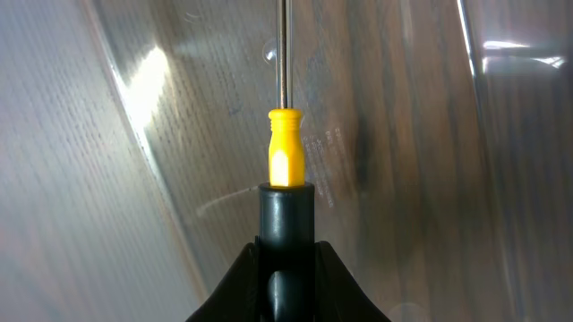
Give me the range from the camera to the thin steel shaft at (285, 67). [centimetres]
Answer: 10.2 cm
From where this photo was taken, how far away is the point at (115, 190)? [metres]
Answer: 0.159 m
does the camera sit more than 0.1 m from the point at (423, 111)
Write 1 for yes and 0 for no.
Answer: 1
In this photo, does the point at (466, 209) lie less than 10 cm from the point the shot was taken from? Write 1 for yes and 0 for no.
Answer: 0
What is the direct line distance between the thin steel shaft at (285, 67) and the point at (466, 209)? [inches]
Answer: 4.5 in
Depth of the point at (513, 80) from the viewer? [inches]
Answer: 5.1 in
